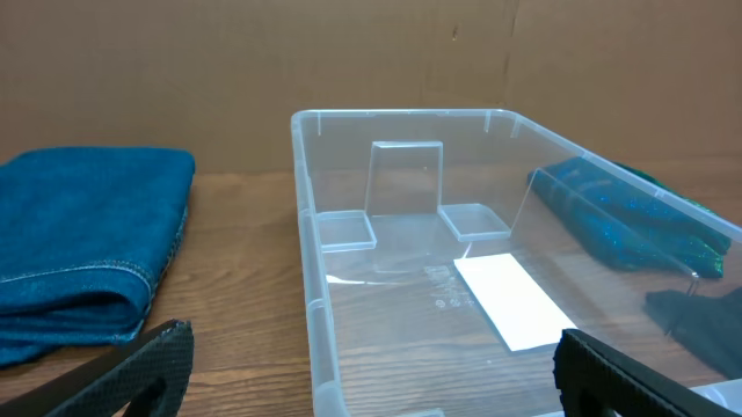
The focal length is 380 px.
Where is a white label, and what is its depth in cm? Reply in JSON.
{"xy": [529, 320], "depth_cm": 34.0}
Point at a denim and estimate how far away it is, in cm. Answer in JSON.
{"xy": [94, 200], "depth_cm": 38.4}
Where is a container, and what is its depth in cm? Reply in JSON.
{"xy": [434, 187], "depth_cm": 48.6}
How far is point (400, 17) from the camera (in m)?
0.54
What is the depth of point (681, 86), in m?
0.71
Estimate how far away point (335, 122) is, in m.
0.42
